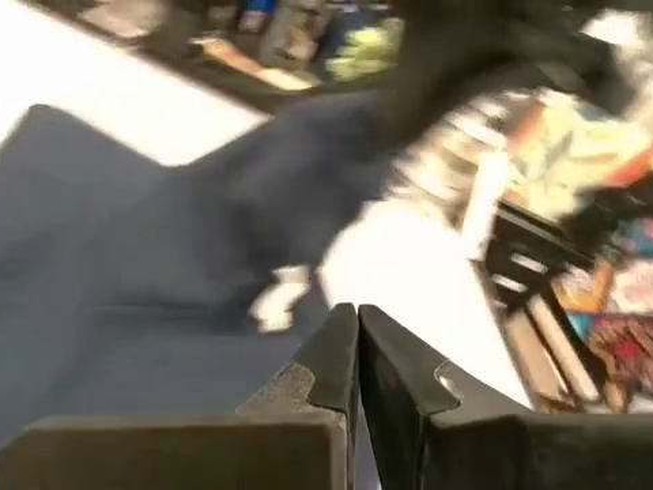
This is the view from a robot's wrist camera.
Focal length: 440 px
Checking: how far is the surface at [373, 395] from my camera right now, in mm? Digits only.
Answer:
85
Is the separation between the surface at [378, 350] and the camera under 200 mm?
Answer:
Yes
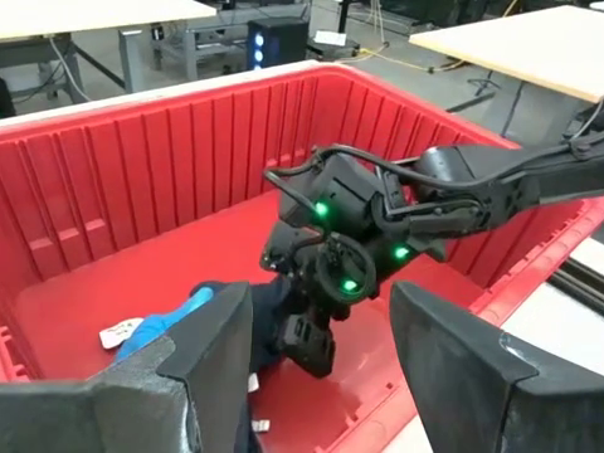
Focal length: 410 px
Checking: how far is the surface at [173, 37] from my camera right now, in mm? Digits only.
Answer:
3231
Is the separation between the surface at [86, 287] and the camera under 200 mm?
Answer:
No
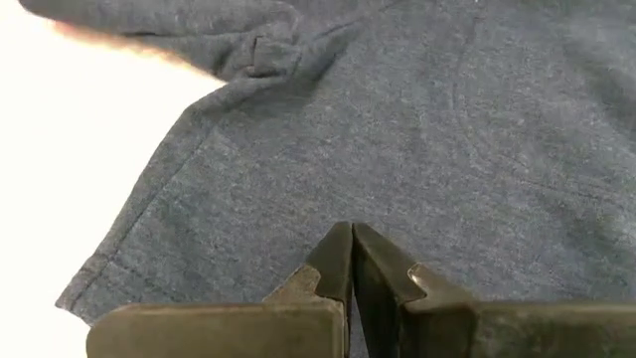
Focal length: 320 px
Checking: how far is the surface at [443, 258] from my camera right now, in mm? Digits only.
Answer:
132
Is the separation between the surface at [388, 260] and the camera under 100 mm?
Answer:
Yes
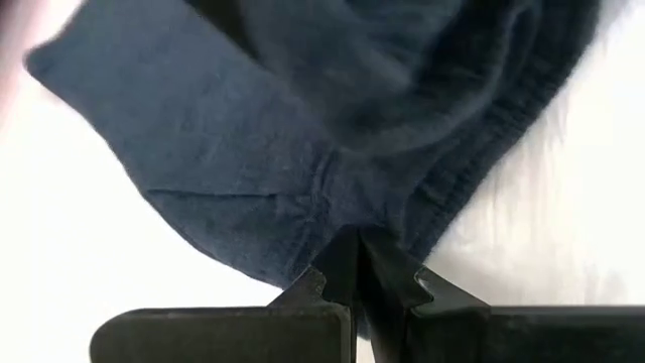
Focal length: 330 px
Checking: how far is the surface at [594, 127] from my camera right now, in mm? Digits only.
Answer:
117
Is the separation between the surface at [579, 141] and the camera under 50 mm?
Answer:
No
